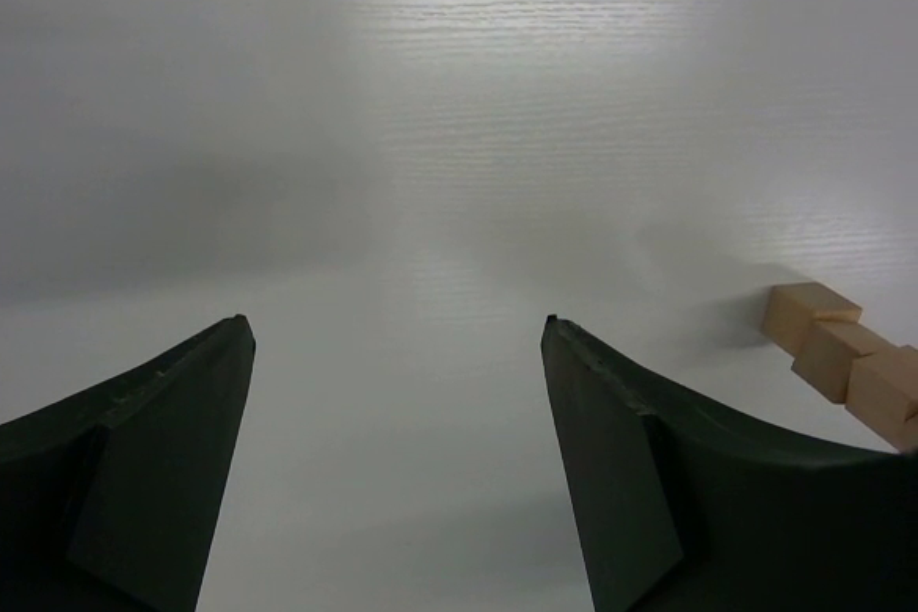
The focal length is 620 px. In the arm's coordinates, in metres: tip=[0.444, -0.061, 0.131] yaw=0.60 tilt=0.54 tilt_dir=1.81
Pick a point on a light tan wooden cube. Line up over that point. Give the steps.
Light tan wooden cube: at (881, 400)
Going straight down, the gripper lands at: (346, 197)
Gap right in the picture ≈ 0.223 m
Gap up in the picture ≈ -0.088 m
Picture right, in the arm's axes = (cos(yaw), sin(yaw)) = (cos(0.60), sin(0.60)) = (0.825, 0.565)
Picture up, in the arm's axes = (-sin(yaw), cos(yaw)) = (-0.565, 0.825)
Move = gap right × picture right + gap up × picture up = 0.223 × (0.825, 0.565) + (-0.088) × (-0.565, 0.825) = (0.234, 0.053) m
Target = tip + move = (0.444, -0.061) + (0.234, 0.053) = (0.678, -0.008) m
Length of the move = √(0.234² + 0.053²) = 0.240 m
Already lined up (within 0.02 m)? 0.240 ≥ 0.02, so no
